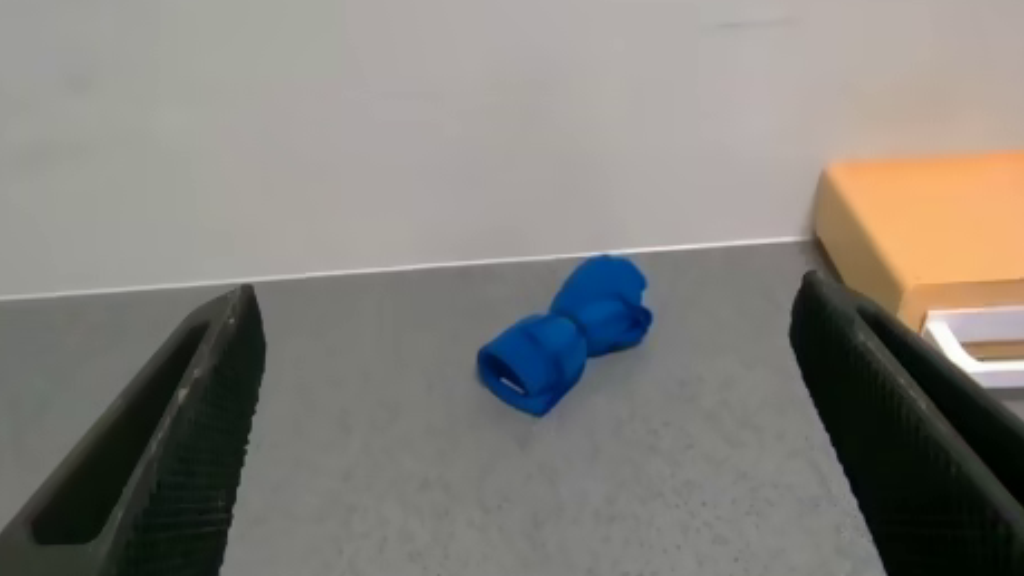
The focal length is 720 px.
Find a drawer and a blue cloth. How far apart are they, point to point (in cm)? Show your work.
Drawer: at (998, 231), depth ≈ 56.2 cm
Blue cloth: at (565, 338), depth ≈ 58.5 cm
Difference across the image ≈ 34.9 cm
Depth difference = 58.5 − 56.2 = 2.3 cm
Total distance = √(difference across the image² + depth difference²) = √(34.9² + 2.3²) = 35.0 cm
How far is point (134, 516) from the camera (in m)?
0.075
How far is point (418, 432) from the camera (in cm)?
57.8
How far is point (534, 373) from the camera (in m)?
0.570
